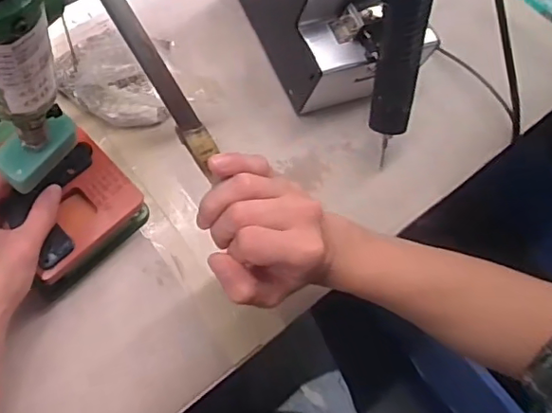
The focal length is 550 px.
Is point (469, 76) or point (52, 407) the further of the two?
point (469, 76)

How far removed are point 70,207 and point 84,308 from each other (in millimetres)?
82

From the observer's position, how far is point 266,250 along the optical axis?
0.358 meters

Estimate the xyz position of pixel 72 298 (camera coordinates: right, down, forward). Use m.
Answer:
(-0.167, 0.076, 0.440)

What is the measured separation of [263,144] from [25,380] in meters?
0.296

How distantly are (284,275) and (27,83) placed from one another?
0.689 feet

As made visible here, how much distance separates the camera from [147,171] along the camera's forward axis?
50.1 cm

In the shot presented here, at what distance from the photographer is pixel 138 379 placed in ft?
1.454

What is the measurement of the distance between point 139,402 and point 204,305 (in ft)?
0.292

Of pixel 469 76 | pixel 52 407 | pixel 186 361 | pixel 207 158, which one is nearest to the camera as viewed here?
pixel 207 158

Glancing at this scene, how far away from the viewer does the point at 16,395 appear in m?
0.406

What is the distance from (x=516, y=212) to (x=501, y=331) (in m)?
0.821

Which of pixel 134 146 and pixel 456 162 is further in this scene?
pixel 456 162

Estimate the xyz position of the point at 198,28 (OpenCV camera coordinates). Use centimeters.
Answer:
(-8.6, -19.8, 58.5)

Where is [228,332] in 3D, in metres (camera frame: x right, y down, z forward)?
(-0.044, 0.100, 0.473)

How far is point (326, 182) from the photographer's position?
0.546 m

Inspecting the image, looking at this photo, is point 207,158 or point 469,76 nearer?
point 207,158

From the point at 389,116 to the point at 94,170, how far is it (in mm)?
272

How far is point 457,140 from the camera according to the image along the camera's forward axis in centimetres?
59.6

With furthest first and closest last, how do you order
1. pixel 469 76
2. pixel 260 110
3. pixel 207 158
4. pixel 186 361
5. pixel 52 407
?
pixel 469 76
pixel 260 110
pixel 186 361
pixel 52 407
pixel 207 158

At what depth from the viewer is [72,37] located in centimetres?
51.4

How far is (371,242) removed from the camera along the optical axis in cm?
45.3

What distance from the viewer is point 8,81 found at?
0.837 ft
